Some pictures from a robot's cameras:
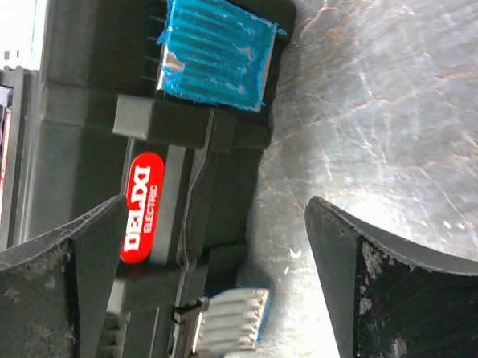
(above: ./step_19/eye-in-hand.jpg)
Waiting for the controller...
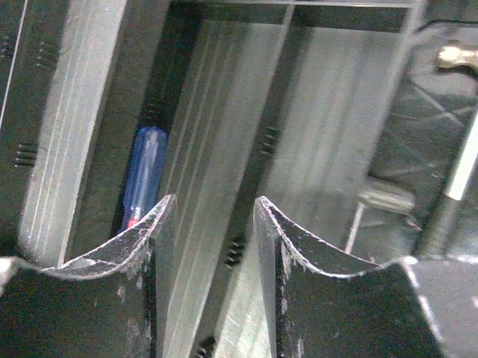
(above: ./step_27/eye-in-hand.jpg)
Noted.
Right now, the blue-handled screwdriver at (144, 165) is 8.3 cm from the gripper tips.
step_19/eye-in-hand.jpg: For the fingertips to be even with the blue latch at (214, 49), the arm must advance 10.7 cm.
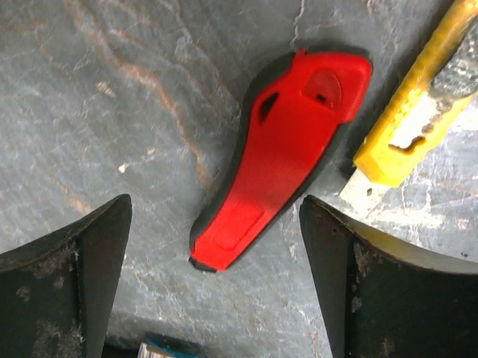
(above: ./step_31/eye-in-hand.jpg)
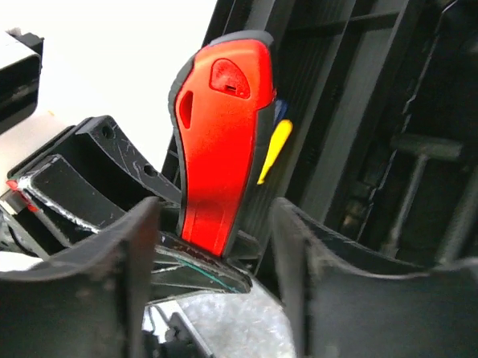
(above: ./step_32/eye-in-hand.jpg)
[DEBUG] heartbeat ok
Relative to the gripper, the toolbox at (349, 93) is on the right.
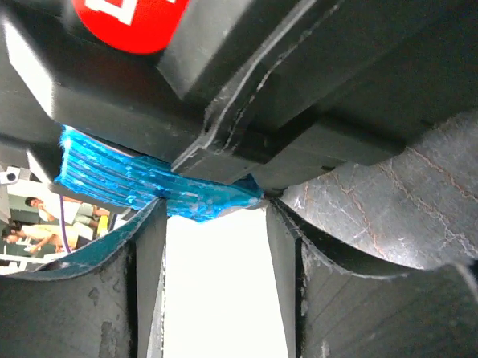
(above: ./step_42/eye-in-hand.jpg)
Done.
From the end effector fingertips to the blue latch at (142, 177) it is 3.9 cm.
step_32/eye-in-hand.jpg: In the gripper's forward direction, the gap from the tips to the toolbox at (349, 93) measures 17.2 cm.
